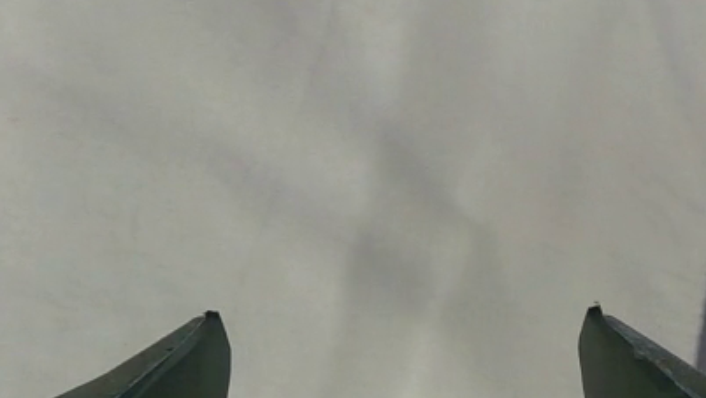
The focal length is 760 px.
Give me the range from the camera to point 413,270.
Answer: ~25.1cm
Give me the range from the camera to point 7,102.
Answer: ~22.6cm
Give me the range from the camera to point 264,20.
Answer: ~24.2cm
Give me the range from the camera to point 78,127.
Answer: ~23.0cm
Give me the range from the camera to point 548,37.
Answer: ~26.3cm
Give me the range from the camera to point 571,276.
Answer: ~26.3cm
